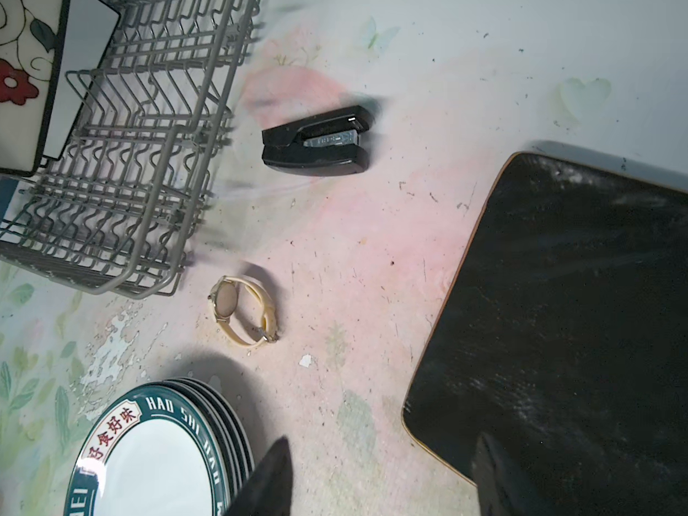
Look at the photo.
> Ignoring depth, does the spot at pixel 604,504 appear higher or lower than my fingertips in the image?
lower
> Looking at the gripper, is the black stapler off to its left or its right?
left
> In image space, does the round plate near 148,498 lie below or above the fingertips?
below
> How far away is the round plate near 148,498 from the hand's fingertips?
around 0.327 meters
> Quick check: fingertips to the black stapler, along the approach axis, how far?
around 0.259 meters
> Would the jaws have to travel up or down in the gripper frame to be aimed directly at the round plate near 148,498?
down
